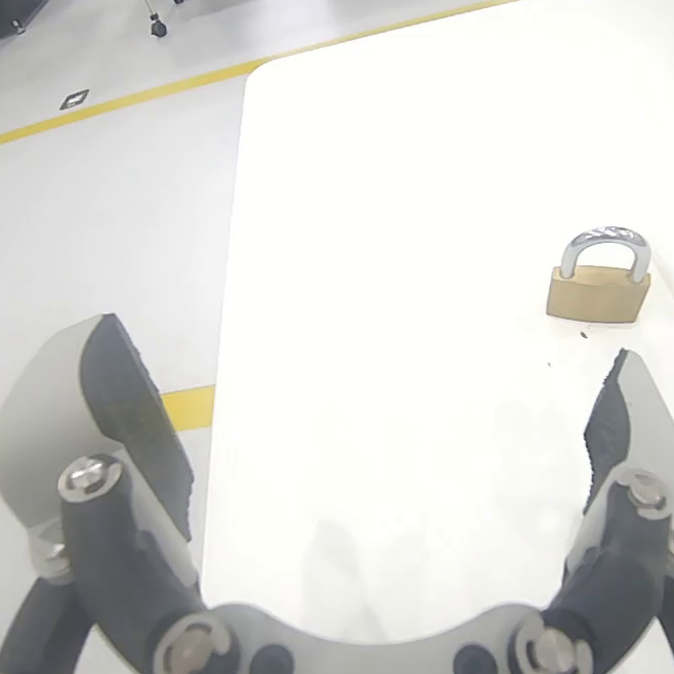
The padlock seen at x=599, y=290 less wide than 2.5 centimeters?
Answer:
No
